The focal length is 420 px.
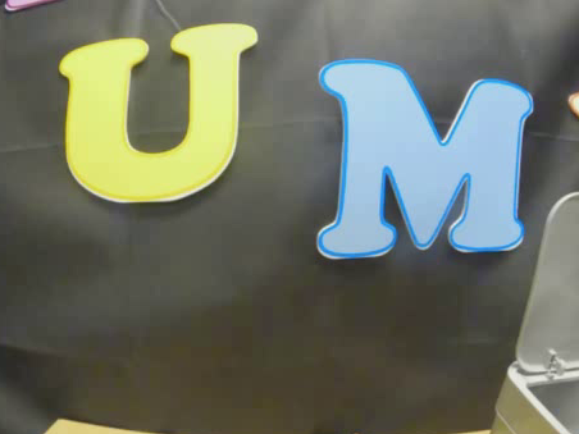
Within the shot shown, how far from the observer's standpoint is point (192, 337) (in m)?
0.61

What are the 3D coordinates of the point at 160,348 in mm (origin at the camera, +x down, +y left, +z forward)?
(242, 209, 611)

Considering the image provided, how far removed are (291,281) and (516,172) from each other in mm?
423

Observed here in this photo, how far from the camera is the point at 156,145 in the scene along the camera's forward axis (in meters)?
0.61

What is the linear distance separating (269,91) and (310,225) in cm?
24.3

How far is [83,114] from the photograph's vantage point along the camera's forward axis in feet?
1.98

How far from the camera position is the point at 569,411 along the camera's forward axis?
0.34 metres

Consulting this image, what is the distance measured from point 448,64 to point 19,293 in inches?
34.24

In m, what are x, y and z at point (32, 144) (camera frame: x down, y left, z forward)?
(-0.161, 0.441, 0.608)

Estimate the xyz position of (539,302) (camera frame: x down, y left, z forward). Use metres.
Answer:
(0.087, -0.254, 0.348)

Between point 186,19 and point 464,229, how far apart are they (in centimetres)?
59.6

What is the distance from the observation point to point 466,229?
605 millimetres

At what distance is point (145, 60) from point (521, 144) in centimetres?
63.9

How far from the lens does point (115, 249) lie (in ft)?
2.00

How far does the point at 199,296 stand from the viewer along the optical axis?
60.9 centimetres

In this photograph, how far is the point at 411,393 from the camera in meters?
0.61

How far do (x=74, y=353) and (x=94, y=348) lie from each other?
0.05 metres

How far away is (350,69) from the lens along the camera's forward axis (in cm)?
60.3
